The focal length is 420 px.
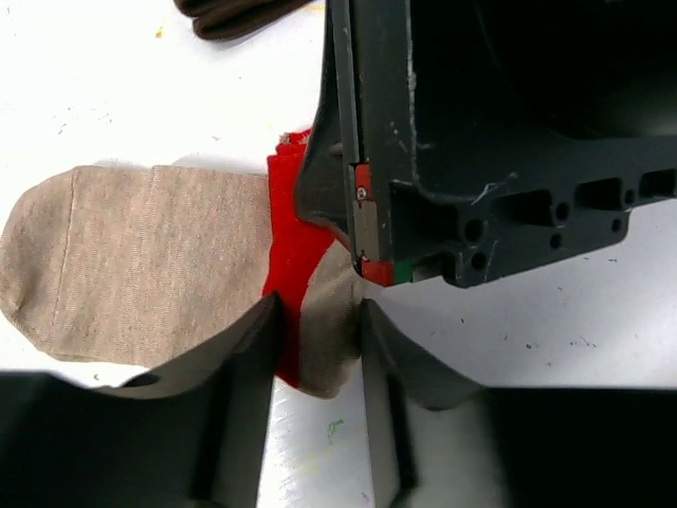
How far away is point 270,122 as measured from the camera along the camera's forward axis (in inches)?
6.89

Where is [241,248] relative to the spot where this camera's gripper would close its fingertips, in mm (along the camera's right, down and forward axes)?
(-34, -21, 22)

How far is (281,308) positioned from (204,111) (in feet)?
0.310

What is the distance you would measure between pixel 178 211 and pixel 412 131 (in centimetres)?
14.9

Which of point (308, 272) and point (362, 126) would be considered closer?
point (362, 126)

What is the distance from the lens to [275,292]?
0.487 feet

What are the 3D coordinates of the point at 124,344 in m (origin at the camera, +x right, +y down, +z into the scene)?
(-0.090, 0.037, 0.175)

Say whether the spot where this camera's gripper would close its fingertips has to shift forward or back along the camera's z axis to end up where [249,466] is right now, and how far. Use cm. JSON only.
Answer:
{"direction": "back", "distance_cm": 5.2}

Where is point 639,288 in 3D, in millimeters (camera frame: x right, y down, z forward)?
(117, 12, 158)

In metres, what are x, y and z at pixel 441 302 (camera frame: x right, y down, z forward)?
(0.042, 0.018, 0.164)

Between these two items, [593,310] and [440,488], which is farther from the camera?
[593,310]

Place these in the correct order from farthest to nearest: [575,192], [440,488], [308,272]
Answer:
[308,272] → [575,192] → [440,488]

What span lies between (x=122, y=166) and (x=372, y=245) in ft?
0.522

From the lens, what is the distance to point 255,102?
0.176 m

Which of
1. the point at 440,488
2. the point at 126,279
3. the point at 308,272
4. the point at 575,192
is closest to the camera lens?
the point at 440,488

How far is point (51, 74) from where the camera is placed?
0.609 ft

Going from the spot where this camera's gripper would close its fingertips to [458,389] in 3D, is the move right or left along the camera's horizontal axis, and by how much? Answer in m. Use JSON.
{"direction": "right", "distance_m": 0.027}

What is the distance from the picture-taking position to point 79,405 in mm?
39

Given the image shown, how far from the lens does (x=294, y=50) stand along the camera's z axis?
0.579 feet

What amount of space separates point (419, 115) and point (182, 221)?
0.148 meters

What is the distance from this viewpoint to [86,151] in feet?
0.596

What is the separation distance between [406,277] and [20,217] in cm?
18.6

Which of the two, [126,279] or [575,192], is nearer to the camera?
[575,192]

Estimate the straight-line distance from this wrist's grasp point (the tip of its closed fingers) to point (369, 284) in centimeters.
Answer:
2.7

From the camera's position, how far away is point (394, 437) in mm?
66

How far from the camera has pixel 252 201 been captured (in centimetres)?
17.2

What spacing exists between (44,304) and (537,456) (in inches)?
8.07
